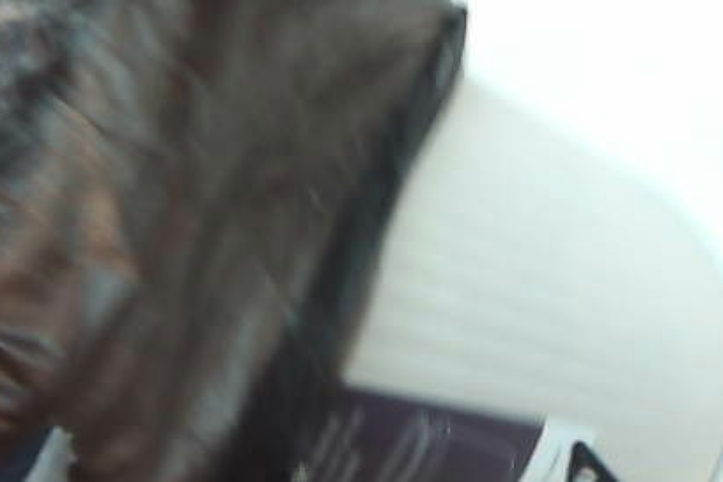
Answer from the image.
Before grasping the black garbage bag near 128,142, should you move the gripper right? nope
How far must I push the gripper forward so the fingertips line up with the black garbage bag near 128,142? 2.5in
